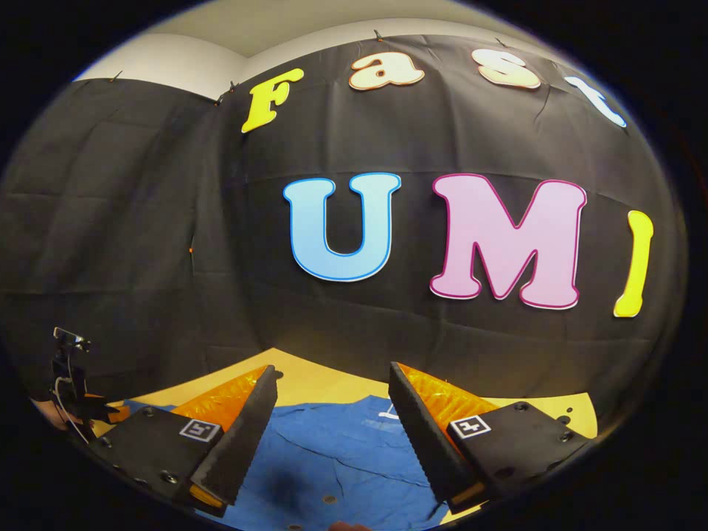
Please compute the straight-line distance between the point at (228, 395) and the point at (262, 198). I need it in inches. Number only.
29.4
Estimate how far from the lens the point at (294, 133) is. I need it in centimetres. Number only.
64.3
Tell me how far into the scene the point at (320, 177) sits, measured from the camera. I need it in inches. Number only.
24.7
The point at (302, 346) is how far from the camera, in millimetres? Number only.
745
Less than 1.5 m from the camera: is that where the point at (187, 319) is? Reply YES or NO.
YES.
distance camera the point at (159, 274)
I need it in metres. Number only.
0.768
